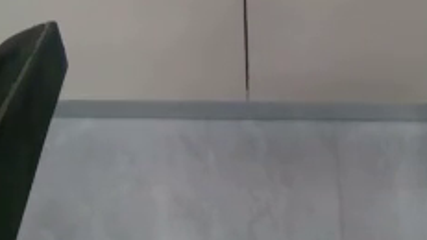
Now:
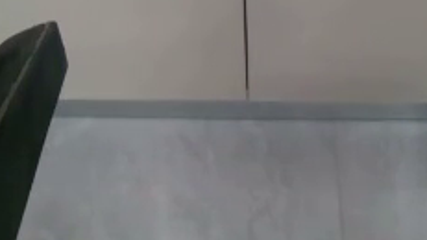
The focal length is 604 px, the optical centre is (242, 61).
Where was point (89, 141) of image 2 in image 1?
[90, 141]
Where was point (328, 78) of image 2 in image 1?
[328, 78]
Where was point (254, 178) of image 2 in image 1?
[254, 178]
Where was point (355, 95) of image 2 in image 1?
[355, 95]
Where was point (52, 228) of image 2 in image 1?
[53, 228]
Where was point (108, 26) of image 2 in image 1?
[108, 27]
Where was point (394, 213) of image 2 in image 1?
[394, 213]
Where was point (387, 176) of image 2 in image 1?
[387, 176]
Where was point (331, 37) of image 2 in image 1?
[331, 38]
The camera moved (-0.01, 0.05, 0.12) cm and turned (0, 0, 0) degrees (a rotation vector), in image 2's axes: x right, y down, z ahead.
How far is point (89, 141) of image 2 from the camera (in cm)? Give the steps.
In image 1: (90, 141)
Lens distortion: small
Without the rotation = (90, 141) rotated by (0, 0, 0) degrees = (90, 141)
Shift in x = 90 − 89 = 1 px, too small to triangulate
Depth by eye ≈ 80.7 cm
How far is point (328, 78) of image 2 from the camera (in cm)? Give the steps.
In image 1: (328, 78)
Lens distortion: small
Without the rotation = (328, 78) rotated by (0, 0, 0) degrees = (328, 78)
Shift in x = 328 − 328 = 0 px, too small to triangulate
Depth by eye ≈ 71.2 cm
